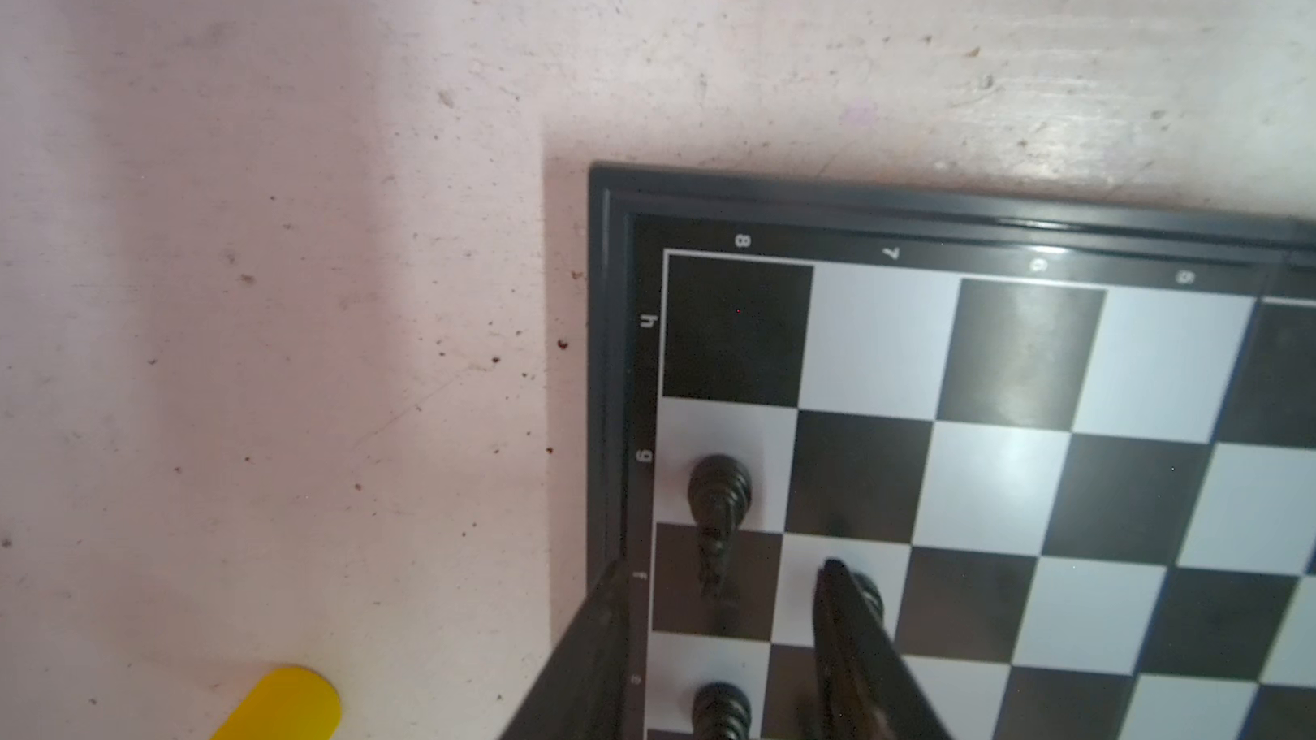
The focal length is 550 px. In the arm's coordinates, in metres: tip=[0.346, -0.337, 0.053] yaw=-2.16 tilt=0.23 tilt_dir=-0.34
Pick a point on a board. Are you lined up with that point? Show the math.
Board: pixel (1116, 485)
Where the gripper would land: (719, 535)
Error right in the image ≈ 0.080 m
Error up in the image ≈ 0.009 m
Image right, in the arm's axes = (cos(yaw), sin(yaw)) = (cos(-2.16), sin(-2.16)) = (-0.556, -0.831)
Image up, in the arm's axes = (-sin(yaw), cos(yaw)) = (0.831, -0.556)
Move = error right × image right + error up × image up = 0.080 × (-0.556, -0.831) + 0.009 × (0.831, -0.556) = (-0.037, -0.071) m
New position = tip + move = (0.346, -0.337) + (-0.037, -0.071) = (0.309, -0.408) m
Distance to move = √((-0.037)² + (-0.071)²) = 0.080 m
Lined up (within 0.02 m)? 0.080 ≥ 0.02, so no
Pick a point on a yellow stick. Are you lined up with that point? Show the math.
Yellow stick: pixel (272, 722)
Where the gripper would land: (719, 535)
Error right in the image ≈ -0.118 m
Error up in the image ≈ -0.064 m
Image right, in the arm's axes = (cos(yaw), sin(yaw)) = (cos(-2.16), sin(-2.16)) = (-0.556, -0.831)
Image up, in the arm's axes = (-sin(yaw), cos(yaw)) = (0.831, -0.556)
Move = error right × image right + error up × image up = -0.118 × (-0.556, -0.831) + (-0.064) × (0.831, -0.556) = (0.012, 0.134) m
New position = tip + move = (0.346, -0.337) + (0.012, 0.134) = (0.358, -0.203) m
Distance to move = √(0.012² + 0.134²) = 0.135 m
Lined up (within 0.02 m)? 0.135 ≥ 0.02, so no
